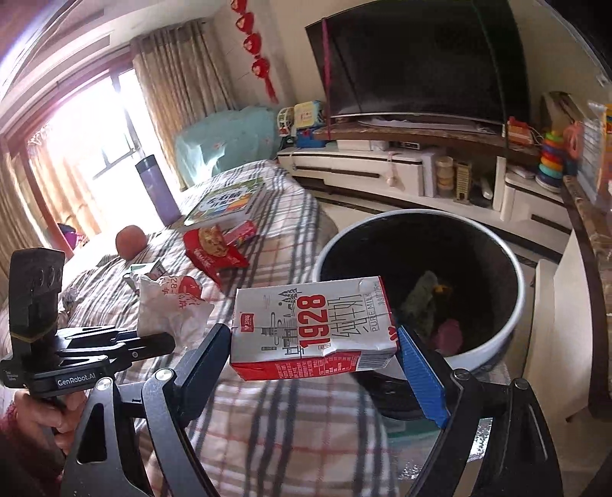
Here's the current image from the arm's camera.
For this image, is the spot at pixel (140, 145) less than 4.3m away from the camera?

yes

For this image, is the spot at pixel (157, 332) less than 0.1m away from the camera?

no

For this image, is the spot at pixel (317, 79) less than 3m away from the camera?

yes

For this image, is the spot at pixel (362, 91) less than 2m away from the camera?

yes

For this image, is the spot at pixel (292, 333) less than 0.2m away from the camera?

yes

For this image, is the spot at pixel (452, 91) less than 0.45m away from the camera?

no

